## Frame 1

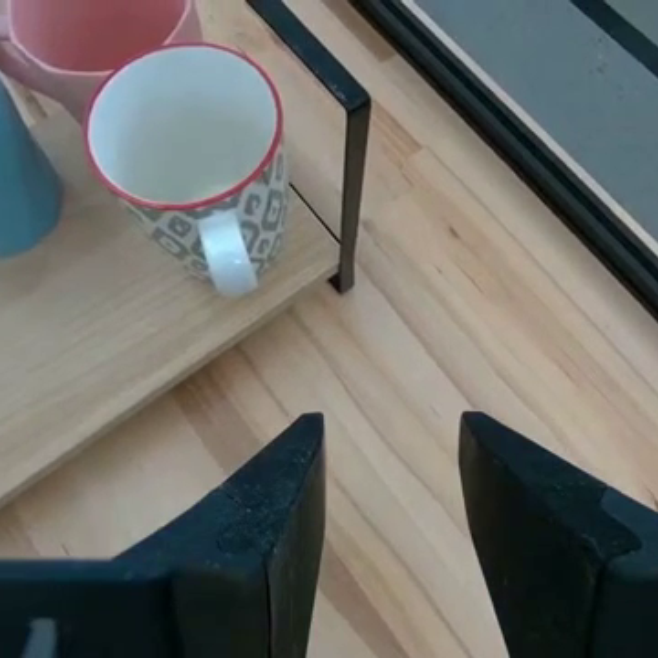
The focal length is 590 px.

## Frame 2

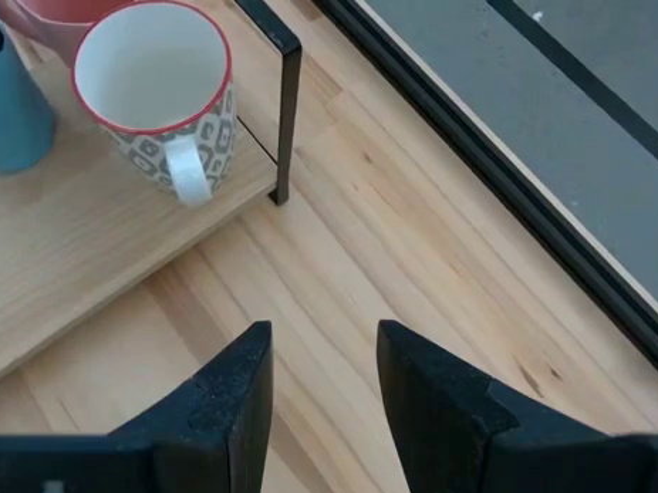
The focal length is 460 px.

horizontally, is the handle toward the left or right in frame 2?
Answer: left
